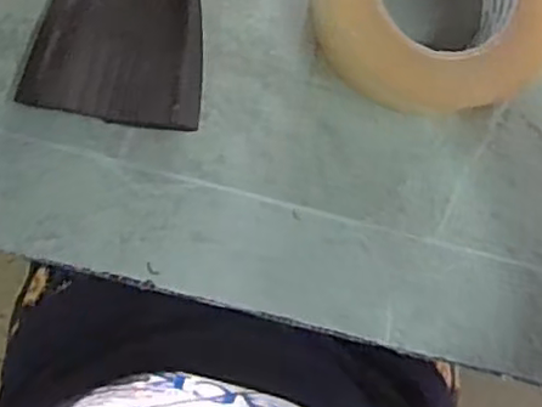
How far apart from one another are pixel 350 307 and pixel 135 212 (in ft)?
0.447

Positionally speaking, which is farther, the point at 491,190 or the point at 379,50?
the point at 491,190

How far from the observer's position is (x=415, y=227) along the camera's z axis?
454mm

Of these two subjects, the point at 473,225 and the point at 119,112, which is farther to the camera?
the point at 473,225

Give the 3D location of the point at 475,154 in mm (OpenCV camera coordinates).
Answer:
(119, -30, 453)

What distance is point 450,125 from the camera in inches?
17.71

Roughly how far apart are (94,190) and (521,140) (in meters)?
0.252

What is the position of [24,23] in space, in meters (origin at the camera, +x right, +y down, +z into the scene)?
(-0.146, -0.106, 0.426)

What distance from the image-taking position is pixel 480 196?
457 mm

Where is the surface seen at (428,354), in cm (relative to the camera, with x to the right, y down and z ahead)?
(8.9, 8.4, 45.8)

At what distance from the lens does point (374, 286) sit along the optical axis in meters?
0.454

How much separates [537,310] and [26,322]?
37.5cm

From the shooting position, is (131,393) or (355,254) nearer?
(131,393)

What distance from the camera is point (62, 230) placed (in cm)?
43.3

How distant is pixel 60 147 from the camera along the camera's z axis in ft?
1.421

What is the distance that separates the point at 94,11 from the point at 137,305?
24.1cm

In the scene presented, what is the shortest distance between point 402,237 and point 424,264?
0.065 ft

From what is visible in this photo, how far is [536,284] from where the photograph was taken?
46.3 cm

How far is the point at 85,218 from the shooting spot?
0.434m

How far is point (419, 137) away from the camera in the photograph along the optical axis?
17.76 inches

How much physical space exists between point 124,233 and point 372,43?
177mm
